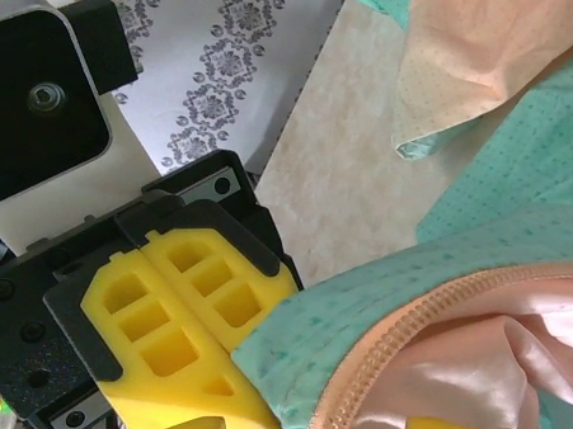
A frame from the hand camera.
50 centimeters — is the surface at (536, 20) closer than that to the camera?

Yep.

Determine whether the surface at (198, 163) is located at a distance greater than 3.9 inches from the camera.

Yep.

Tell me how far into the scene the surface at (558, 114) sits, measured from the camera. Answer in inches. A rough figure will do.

10 inches.

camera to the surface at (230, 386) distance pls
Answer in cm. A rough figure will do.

10 centimeters.

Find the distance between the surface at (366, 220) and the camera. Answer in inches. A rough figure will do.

16 inches.

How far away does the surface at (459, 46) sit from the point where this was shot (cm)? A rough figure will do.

33 centimeters.

